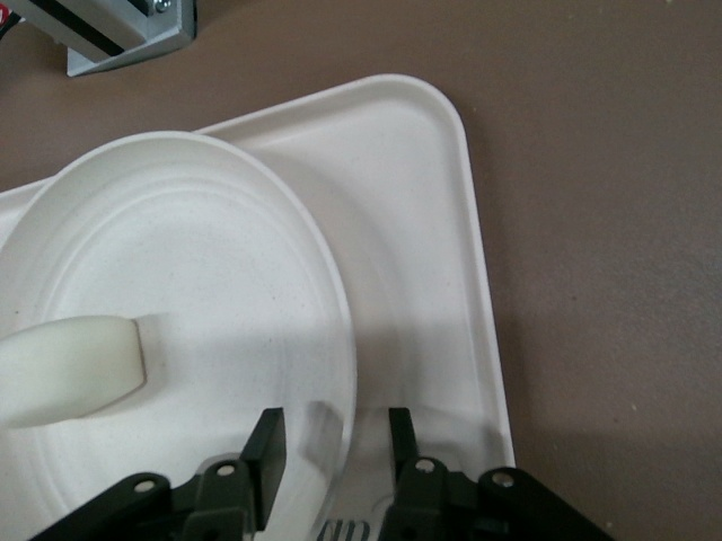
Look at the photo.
Nearer to camera: the point at (648,231), or the point at (46,455)? Answer: The point at (648,231)
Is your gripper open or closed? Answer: Your gripper is open, with a gap between its two black fingers.
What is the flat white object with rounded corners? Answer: It is a white tray.
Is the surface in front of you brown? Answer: Yes, it's brown.
camera to the plate seen at (169,258) distance pls Answer: 19.9cm
Let me know the depth of the spot seen at (69,366). Answer: 16.8cm
